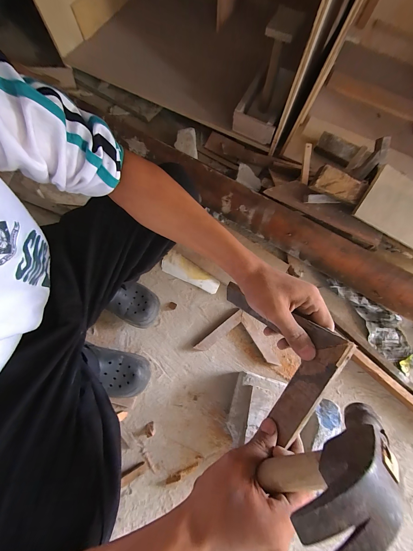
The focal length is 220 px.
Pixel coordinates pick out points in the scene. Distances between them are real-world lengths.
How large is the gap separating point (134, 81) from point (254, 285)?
1.180 meters

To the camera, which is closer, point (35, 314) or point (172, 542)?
point (172, 542)

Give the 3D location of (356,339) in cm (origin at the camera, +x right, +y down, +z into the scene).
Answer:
(45.2, 19.4, 66.5)

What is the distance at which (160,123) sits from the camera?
0.854 meters

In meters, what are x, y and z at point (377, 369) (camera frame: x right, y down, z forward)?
(0.495, 0.272, 0.637)

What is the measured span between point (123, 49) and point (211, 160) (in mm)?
644

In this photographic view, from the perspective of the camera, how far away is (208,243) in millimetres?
291

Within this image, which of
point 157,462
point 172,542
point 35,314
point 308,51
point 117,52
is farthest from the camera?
point 117,52

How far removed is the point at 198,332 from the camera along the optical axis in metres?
0.685

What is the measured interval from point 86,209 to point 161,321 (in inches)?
15.09

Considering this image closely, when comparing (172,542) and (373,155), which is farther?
(373,155)

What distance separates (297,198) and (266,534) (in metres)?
0.700

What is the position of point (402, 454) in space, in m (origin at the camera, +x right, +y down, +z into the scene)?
(0.539, 0.493, 0.606)

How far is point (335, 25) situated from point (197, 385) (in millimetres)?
1293

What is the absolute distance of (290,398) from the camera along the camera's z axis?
0.239 meters

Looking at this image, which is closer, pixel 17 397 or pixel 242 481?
pixel 242 481

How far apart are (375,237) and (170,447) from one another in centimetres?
85.6

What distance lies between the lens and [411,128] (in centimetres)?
87.3

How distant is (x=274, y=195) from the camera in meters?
0.685

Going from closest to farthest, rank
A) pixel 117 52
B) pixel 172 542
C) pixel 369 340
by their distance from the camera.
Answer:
pixel 172 542 < pixel 369 340 < pixel 117 52

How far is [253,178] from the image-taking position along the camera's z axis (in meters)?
0.765

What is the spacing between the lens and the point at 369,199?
606 mm

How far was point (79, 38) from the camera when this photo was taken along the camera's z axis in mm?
860
